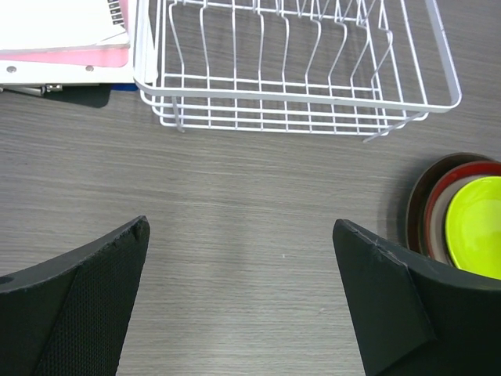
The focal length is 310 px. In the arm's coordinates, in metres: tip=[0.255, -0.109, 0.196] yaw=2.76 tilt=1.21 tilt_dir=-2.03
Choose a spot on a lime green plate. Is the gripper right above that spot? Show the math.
Lime green plate: pixel (473, 213)
Where the gripper would land: (210, 263)
Offset right in the image ≈ 0.300 m
Offset up in the image ≈ 0.057 m
Image right, in the arm's axes = (cos(yaw), sin(yaw)) = (cos(2.76), sin(2.76)) = (-0.928, 0.372)
Image up, in the arm's axes = (-sin(yaw), cos(yaw)) = (-0.372, -0.928)
Move = offset right × image right + offset up × image up = 0.300 × (-0.928, 0.372) + 0.057 × (-0.372, -0.928) = (-0.300, 0.059) m
New position = tip + move = (0.255, -0.109) + (-0.300, 0.059) = (-0.045, -0.050) m
Length of the move = √((-0.300)² + 0.059²) = 0.306 m
Lined up (within 0.02 m)? 0.306 ≥ 0.02, so no
